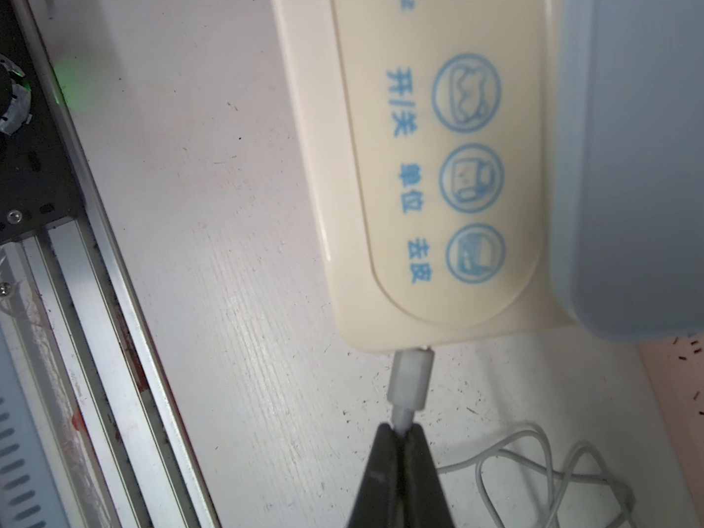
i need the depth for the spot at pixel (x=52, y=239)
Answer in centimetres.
29.0 centimetres
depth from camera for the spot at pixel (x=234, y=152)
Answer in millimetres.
286 millimetres
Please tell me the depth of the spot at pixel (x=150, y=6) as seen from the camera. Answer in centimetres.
29.5 centimetres
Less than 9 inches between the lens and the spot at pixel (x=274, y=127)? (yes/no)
No
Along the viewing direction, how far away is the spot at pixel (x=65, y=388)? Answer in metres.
0.281 metres
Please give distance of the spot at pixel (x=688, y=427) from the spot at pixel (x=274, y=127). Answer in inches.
15.8 inches
